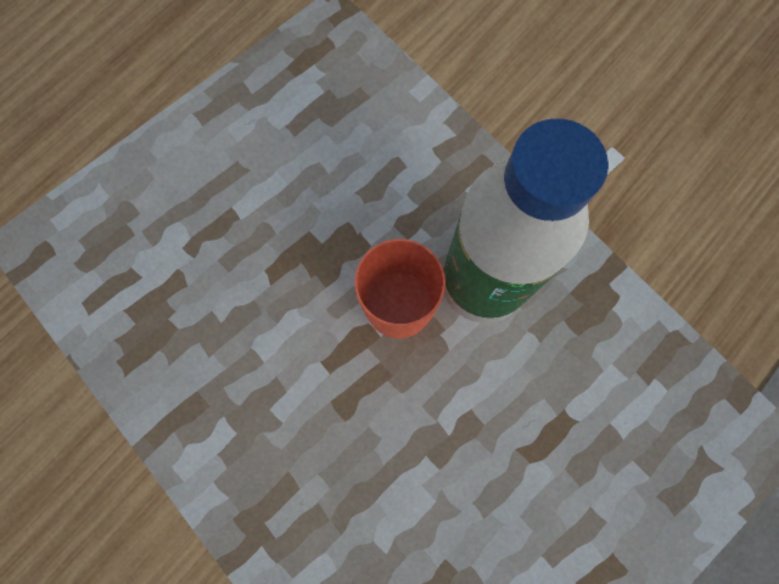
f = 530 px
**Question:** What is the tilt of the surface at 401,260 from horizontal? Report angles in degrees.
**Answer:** 87°

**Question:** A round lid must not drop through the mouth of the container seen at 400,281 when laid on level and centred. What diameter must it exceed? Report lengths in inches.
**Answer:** 1.6 inches

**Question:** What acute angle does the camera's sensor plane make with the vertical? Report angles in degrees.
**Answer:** 76°

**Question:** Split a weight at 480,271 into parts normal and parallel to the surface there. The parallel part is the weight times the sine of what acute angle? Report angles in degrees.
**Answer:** 90°

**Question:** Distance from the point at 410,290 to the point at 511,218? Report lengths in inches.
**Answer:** 4.8 inches

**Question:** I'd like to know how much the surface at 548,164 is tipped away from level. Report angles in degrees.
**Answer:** 0°

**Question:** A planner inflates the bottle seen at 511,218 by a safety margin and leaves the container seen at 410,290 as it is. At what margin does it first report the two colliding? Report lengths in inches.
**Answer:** 0.2 inches

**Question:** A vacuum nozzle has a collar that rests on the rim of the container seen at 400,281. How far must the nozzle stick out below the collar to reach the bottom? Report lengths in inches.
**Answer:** 1.9 inches

